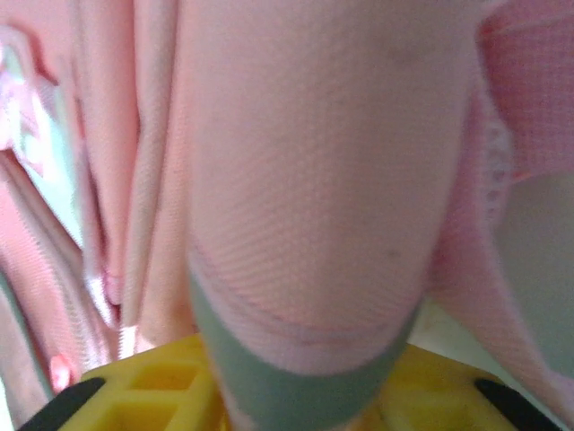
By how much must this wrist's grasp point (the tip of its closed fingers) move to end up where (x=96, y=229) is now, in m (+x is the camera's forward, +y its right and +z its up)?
(0.025, -0.065, 0.029)

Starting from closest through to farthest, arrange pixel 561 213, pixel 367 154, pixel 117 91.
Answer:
1. pixel 367 154
2. pixel 561 213
3. pixel 117 91

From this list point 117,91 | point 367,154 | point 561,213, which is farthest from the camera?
point 117,91

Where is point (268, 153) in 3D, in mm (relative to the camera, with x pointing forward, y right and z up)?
(50, -2, 9)

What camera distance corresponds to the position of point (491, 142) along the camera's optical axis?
0.07m

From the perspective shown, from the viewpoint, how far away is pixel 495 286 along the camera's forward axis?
7.0 centimetres

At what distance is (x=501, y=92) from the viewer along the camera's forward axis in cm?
6.9

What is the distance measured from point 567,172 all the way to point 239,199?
6.5 cm

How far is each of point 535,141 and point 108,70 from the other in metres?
0.10

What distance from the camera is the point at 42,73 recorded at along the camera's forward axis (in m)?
0.13

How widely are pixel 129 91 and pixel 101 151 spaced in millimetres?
21

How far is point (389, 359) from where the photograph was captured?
6.3cm

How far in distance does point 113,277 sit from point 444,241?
0.322 feet

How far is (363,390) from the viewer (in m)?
0.06

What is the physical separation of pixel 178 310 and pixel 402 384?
5.8 centimetres

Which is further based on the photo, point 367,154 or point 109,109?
point 109,109

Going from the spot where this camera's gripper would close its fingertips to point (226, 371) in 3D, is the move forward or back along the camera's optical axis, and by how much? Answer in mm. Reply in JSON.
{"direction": "back", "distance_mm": 34}

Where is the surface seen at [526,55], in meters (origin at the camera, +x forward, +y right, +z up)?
(0.066, 0.046, 0.030)

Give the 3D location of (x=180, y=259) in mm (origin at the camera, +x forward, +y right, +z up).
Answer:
(87, -26, -11)

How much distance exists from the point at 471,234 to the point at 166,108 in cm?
7.1

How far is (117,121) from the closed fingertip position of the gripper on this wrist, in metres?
0.08

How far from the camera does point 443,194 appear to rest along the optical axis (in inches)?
2.44

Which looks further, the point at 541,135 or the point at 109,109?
the point at 109,109

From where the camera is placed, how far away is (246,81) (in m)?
0.05

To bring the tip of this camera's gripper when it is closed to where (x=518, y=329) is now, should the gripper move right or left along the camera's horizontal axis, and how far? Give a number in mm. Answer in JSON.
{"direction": "right", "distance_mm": 46}

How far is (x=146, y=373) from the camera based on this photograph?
68 mm

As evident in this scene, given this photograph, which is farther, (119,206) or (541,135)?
(119,206)
